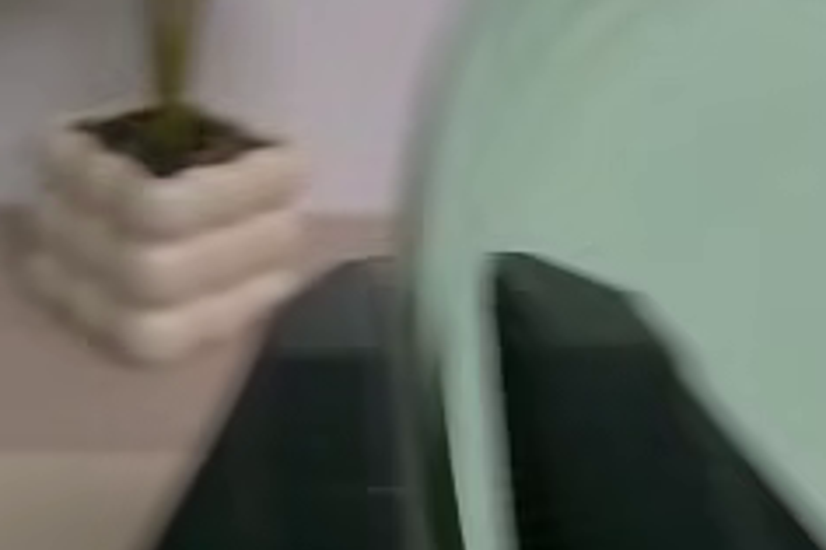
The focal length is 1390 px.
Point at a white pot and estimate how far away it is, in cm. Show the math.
Position in the image: (152, 264)
Edges: (31, 236), (300, 262)
Span in the image = sqrt((300 - 31)^2 + (262 - 236)^2) = 270 px
Real span: about 10.9 cm
Distance = focal length * real span / span in the image = 1390 * 10.9 / 270 = 56.1 cm
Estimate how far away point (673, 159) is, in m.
0.147
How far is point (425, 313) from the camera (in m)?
0.089
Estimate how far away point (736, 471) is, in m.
0.073
